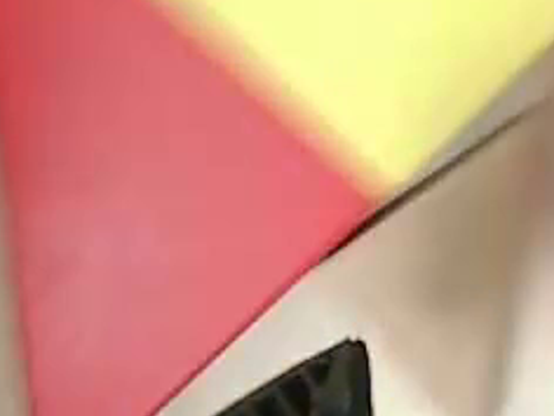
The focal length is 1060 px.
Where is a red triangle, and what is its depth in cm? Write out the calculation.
Pixel: (167, 208)
Endpoints: (0, 168), (290, 127)
Apparent size = √((290 − 0)² + (168 − 127)²) = 293 px
True size ≈ 4.3 cm
Depth = focal length × true size / apparent size = 1060 × 4.3 / 293 = 15.6 cm
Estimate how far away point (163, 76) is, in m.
0.149
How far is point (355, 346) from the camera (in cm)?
12.2
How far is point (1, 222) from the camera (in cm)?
15.7
